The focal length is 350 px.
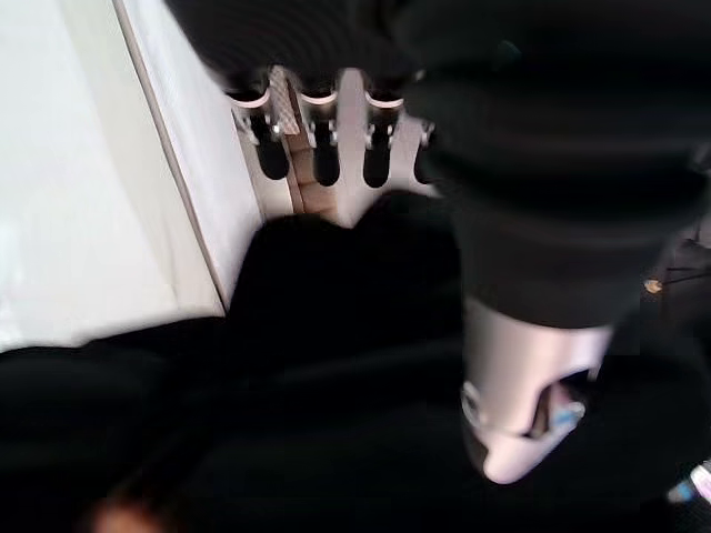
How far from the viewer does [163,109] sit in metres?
0.767

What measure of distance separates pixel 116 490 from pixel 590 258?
210 millimetres

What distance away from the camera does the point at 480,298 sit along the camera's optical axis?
62mm

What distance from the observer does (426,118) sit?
61mm

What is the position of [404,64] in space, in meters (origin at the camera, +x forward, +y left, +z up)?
(0.073, -0.009, 0.047)

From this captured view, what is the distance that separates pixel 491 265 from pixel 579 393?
0.095ft

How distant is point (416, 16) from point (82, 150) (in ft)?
2.323

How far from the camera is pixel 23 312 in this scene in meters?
0.426

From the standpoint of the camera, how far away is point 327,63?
0.250 feet

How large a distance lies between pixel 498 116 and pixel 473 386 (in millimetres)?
50

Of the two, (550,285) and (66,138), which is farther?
(66,138)

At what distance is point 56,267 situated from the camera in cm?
48.1

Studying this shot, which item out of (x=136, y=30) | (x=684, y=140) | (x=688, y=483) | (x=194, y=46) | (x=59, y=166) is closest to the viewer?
(x=684, y=140)

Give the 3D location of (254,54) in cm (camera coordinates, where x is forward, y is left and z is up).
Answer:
(8.0, 2.4, 5.3)

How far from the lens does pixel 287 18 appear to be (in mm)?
66

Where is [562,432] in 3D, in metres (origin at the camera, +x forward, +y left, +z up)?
(0.064, -0.037, -0.027)

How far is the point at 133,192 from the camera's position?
67.4 centimetres

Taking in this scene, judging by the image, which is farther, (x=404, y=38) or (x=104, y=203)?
(x=104, y=203)

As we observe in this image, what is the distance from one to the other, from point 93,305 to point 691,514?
26.90 inches

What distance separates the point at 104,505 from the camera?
15.6 centimetres

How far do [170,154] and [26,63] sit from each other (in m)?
0.308

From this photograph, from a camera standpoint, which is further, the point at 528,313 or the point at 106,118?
the point at 106,118

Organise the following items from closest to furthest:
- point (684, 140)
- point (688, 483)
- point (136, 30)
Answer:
point (684, 140) → point (688, 483) → point (136, 30)
